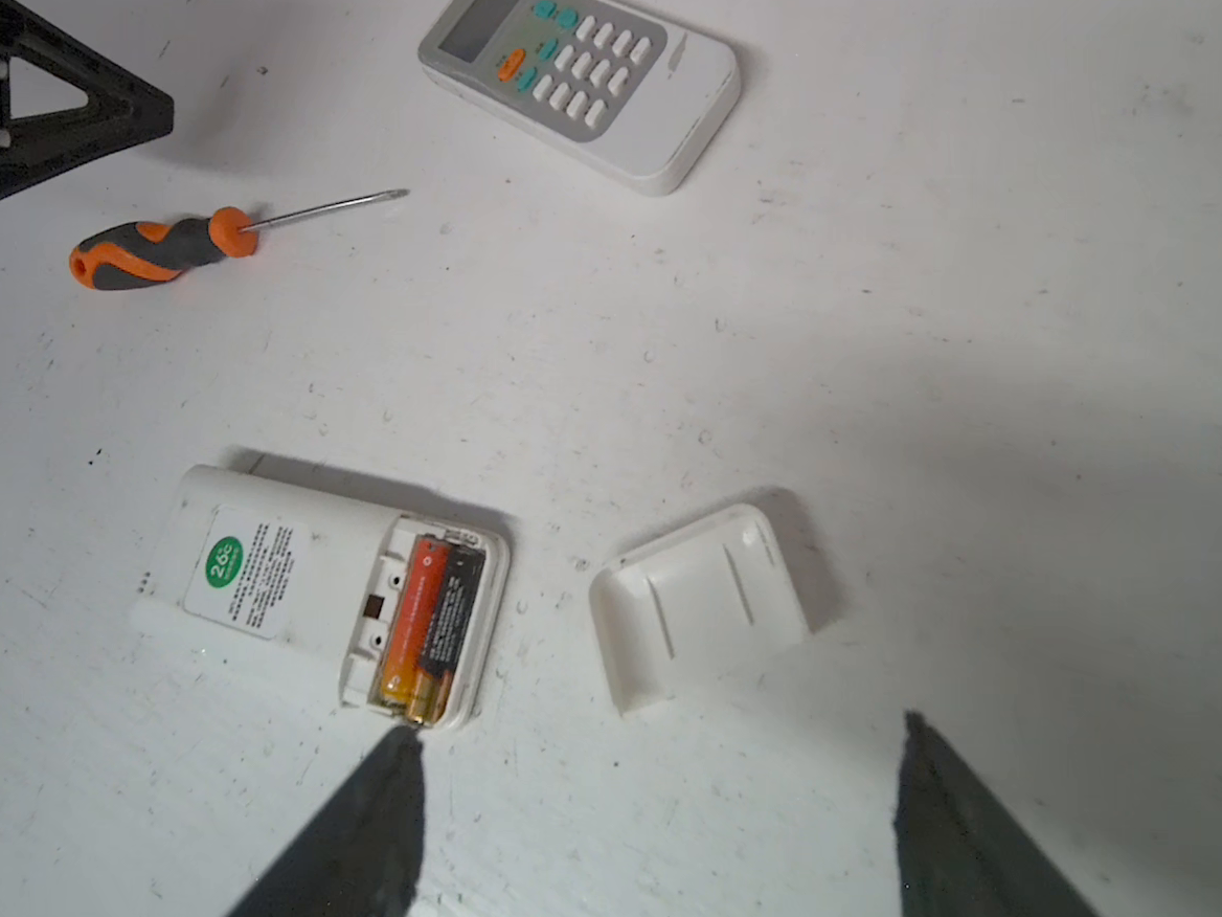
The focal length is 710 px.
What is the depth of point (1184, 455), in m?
0.17
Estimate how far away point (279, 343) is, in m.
0.28
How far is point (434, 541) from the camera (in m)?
0.21
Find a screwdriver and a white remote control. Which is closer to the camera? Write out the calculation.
Screwdriver: at (132, 255), depth ≈ 28.7 cm
White remote control: at (619, 86), depth ≈ 24.6 cm
Compare the depths: 24.6 < 28.7
Closer: white remote control
